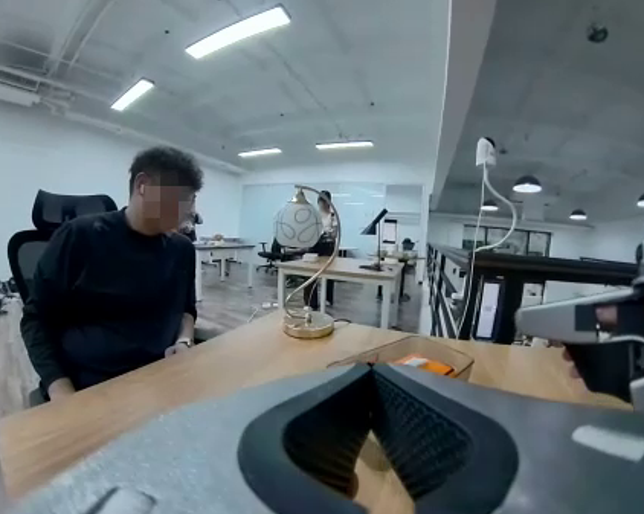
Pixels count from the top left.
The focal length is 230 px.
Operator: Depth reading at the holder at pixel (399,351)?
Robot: About 0.39 meters
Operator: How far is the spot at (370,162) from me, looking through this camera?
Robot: About 5.21 meters
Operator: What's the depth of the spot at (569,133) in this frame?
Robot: About 2.49 meters
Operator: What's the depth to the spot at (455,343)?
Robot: About 0.55 meters
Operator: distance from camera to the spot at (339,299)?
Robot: About 3.75 meters
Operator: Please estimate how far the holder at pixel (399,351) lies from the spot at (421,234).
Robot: About 5.01 meters
